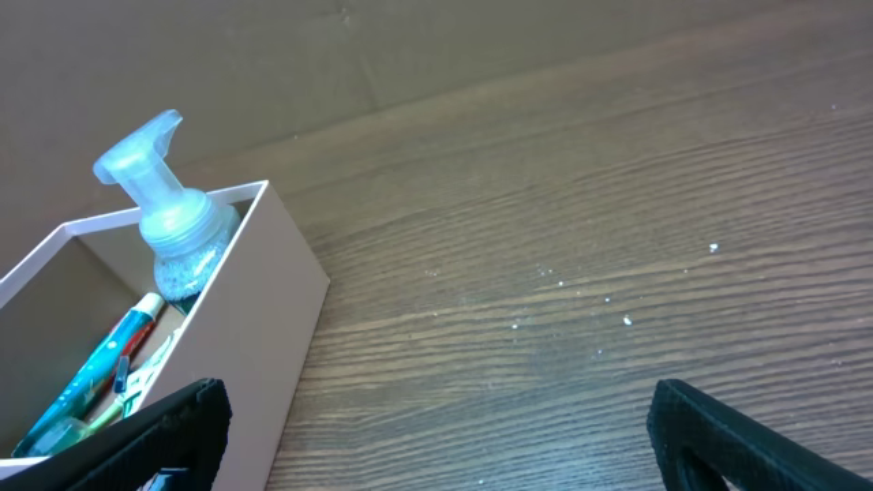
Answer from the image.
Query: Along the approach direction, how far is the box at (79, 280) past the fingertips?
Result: That'd be 23 centimeters.
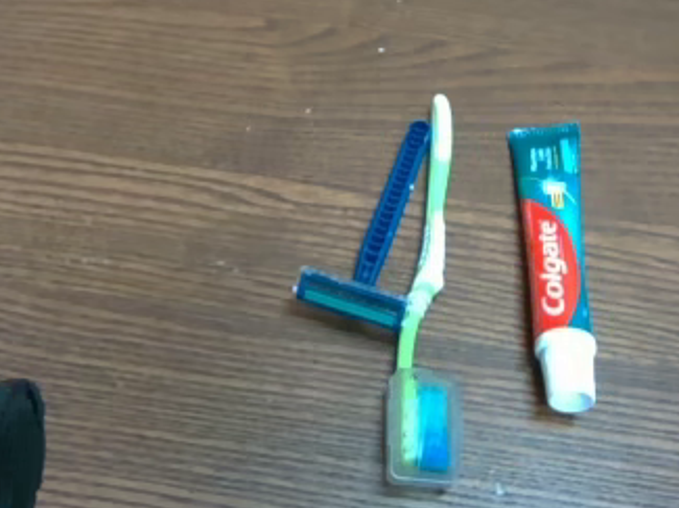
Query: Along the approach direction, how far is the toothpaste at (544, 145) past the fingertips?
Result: That'd be 22 centimeters.
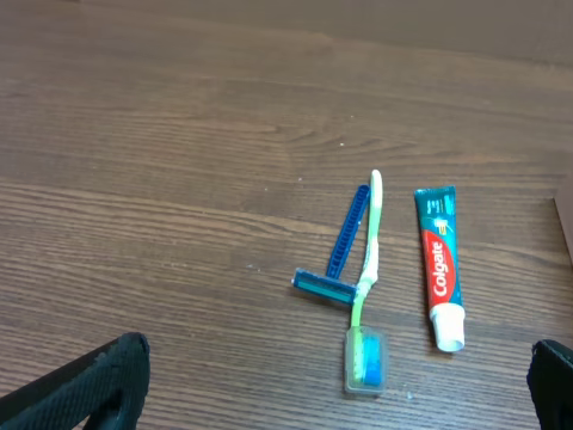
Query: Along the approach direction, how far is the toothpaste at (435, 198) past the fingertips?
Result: That'd be 22 centimeters.
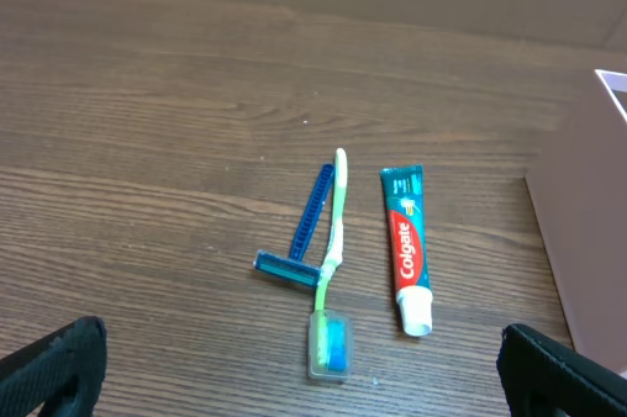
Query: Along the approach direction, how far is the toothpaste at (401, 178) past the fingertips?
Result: That'd be 22 centimeters.
